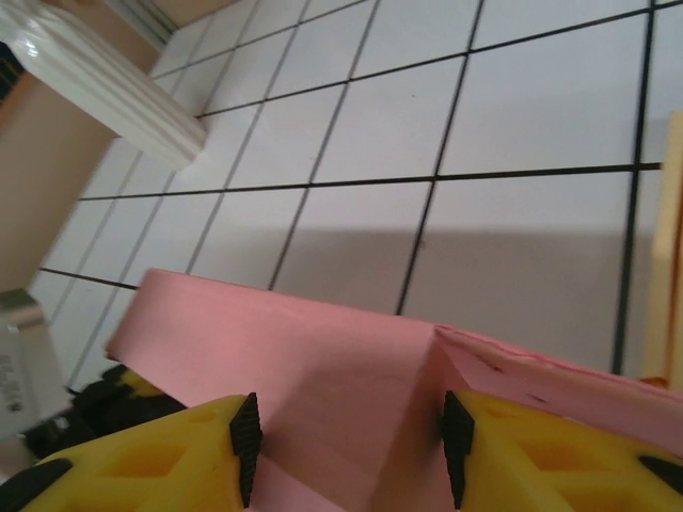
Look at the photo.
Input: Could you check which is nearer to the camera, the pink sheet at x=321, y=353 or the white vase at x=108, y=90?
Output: The pink sheet is nearer.
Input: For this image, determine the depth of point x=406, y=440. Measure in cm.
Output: It's about 8.3 cm away.
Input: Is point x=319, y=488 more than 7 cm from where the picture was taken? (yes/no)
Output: yes
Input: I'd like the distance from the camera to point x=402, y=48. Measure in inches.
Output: 12.6 in.
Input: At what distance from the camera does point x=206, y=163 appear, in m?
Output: Estimated at 0.408 m.
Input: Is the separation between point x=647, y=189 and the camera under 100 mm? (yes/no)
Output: no
